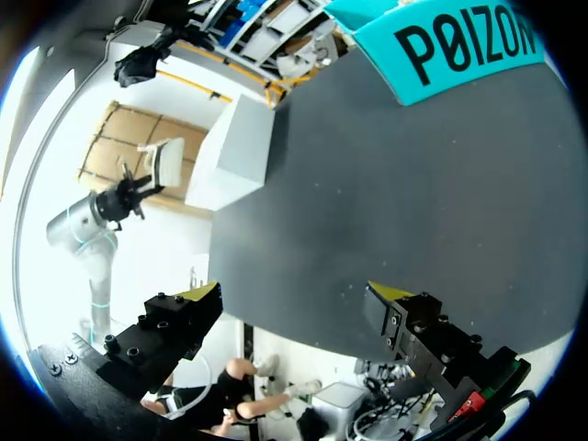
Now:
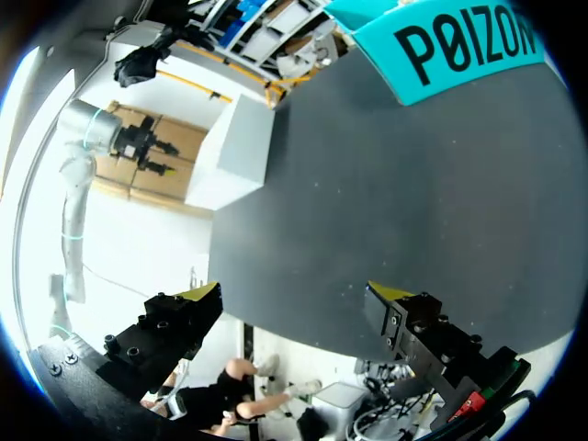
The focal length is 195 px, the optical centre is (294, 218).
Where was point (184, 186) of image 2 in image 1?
[184, 186]
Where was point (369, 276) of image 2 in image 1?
[369, 276]
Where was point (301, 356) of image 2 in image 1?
[301, 356]
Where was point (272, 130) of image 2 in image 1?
[272, 130]
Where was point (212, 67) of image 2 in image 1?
[212, 67]
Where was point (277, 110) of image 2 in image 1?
[277, 110]
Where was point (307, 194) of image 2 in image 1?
[307, 194]
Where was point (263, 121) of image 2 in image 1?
[263, 121]
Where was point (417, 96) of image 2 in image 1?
[417, 97]
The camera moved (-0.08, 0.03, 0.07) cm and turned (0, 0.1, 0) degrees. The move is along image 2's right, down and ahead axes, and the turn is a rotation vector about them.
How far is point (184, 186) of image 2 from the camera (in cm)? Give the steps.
Same point in image 1: (184, 186)
Lens distortion: too large to triangulate
Depth by eye ≈ 133.4 cm
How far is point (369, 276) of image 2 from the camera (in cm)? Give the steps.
Same point in image 1: (369, 276)
Lens distortion: too large to triangulate
Depth by eye ≈ 24.1 cm
